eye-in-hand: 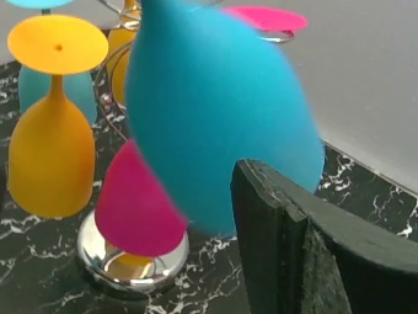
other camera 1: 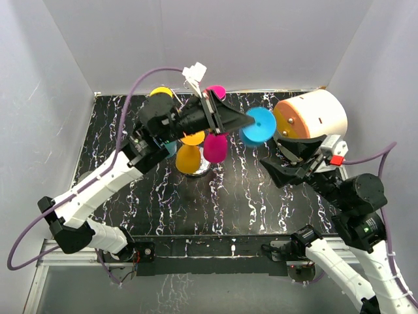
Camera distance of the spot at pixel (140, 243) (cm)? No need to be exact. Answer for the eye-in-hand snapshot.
roughly 40 cm

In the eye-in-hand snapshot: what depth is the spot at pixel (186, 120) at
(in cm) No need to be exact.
roughly 18 cm

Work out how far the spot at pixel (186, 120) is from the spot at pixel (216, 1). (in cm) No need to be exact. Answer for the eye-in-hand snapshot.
roughly 76 cm

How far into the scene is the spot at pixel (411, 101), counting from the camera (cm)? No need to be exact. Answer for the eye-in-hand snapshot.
roughly 76 cm

